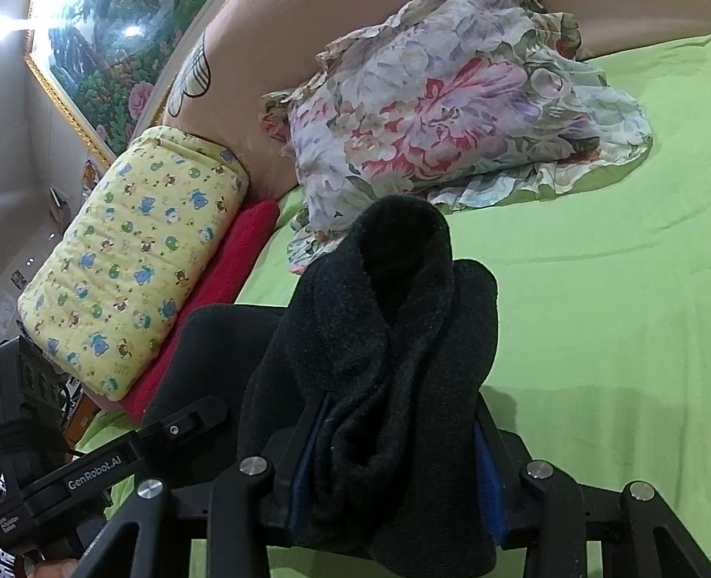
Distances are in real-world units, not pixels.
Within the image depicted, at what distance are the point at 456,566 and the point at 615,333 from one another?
5.97 inches

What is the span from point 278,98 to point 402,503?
1.794 feet

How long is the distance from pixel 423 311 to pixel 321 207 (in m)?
0.368

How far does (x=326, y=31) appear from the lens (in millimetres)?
377

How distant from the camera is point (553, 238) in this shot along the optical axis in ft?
0.778

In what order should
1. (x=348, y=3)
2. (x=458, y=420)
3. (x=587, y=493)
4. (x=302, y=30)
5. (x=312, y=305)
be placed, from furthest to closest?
(x=302, y=30) → (x=348, y=3) → (x=312, y=305) → (x=458, y=420) → (x=587, y=493)

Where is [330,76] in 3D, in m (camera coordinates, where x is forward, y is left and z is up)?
(0.397, 0.039, 0.268)

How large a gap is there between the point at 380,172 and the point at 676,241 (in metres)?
0.288

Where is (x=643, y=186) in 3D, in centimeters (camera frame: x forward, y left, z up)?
(19.9, -21.5, 8.3)

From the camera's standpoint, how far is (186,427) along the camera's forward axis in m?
0.181

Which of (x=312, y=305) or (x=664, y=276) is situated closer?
(x=312, y=305)

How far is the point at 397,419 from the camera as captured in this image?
3.86 inches

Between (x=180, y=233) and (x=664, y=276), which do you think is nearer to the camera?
(x=664, y=276)

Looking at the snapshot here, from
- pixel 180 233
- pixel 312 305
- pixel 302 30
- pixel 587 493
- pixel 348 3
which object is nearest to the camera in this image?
pixel 587 493

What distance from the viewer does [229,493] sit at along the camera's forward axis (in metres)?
0.069

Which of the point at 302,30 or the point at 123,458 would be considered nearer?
the point at 123,458

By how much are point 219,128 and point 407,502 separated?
0.667 metres

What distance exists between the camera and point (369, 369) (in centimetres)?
10.6

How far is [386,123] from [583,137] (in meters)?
0.198

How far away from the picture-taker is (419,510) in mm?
91

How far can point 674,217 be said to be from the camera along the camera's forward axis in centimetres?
16.6

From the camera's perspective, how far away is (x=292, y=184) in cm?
62.8

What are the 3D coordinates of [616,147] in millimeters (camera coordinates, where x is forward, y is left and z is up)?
(232, -220, 128)
